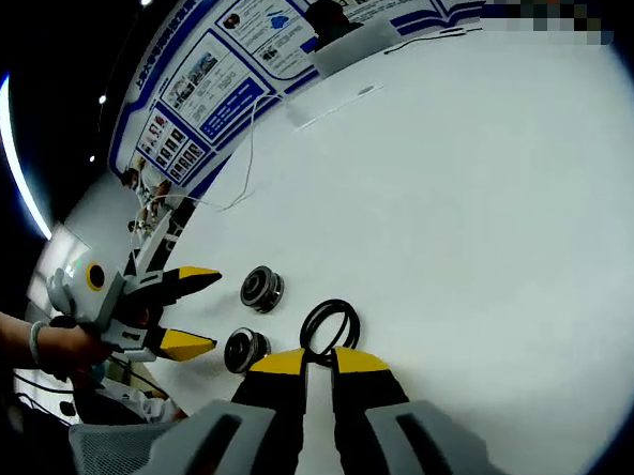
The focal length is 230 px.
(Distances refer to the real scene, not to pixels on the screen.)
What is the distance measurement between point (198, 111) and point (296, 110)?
243.4 centimetres

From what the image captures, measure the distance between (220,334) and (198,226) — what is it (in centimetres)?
43.5

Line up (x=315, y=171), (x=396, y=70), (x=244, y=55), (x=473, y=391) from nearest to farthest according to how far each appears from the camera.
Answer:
1. (x=473, y=391)
2. (x=315, y=171)
3. (x=396, y=70)
4. (x=244, y=55)

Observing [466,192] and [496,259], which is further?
[466,192]

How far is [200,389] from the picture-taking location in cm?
18.5

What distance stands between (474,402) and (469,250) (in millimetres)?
90

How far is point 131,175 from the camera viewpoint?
1.765 m

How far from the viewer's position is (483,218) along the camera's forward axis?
0.122 metres

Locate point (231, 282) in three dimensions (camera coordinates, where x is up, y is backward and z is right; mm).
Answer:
(-57, -270, -108)

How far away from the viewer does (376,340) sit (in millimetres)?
124

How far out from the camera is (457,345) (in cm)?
9.3

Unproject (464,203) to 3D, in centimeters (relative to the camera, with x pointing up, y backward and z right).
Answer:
(2.5, -13.8, 10.6)

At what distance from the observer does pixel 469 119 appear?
179 millimetres

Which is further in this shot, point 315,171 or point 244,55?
point 244,55

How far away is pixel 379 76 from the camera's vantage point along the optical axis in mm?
443

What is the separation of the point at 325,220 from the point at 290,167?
19.1 cm

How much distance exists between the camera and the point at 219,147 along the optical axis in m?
2.527

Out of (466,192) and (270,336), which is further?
(270,336)

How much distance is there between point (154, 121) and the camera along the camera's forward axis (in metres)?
2.169

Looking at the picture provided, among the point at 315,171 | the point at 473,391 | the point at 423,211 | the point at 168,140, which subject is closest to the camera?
the point at 473,391

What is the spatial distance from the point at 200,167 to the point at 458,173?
332.9 cm

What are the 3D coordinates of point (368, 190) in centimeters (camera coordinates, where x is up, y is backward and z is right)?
(4.5, -21.2, 5.0)

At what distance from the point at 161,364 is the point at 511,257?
1.536 ft
